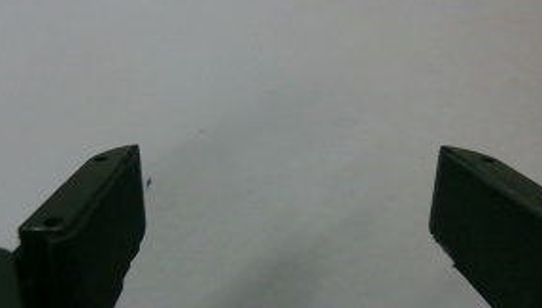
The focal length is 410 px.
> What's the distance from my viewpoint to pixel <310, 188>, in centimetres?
16.1 cm
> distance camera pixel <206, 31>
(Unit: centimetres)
21.2 cm
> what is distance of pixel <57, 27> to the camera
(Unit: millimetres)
222 mm
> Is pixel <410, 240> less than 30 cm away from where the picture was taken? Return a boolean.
true
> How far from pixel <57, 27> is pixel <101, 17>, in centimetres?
2.5 cm
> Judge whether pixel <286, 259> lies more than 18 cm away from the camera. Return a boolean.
false
